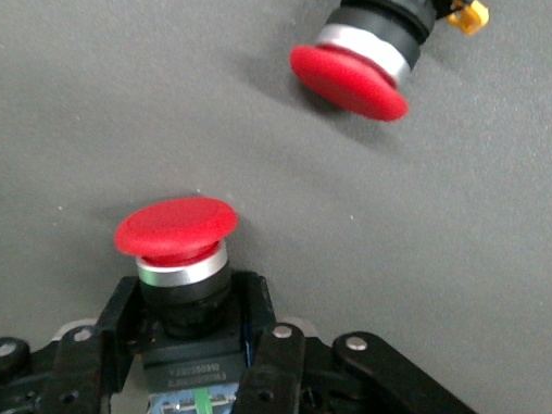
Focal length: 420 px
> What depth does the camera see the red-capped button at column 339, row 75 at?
11.7cm
